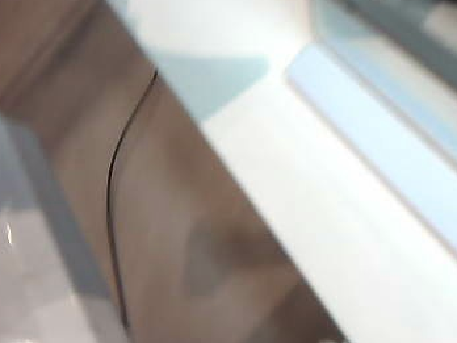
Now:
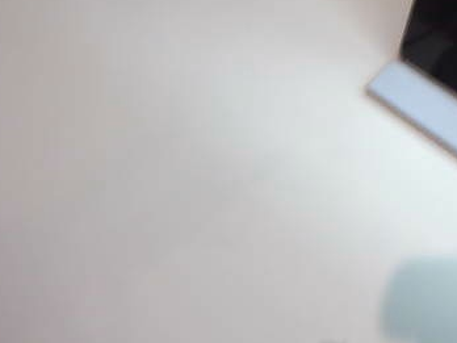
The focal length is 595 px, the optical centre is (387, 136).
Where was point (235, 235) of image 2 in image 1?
out of view
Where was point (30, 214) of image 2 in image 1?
out of view
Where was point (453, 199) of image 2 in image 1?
out of view
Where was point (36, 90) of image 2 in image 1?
out of view
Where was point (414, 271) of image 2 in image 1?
out of view
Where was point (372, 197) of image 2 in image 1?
out of view
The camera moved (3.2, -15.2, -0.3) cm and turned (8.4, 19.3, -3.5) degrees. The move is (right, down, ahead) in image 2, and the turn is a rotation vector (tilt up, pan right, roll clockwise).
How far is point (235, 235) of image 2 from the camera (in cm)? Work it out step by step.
Match in image 1: out of view, so can't triangulate
Depth ~ 25.6 cm
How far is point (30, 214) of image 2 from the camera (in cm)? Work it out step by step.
Match in image 1: out of view, so can't triangulate
Depth ~ 27.5 cm
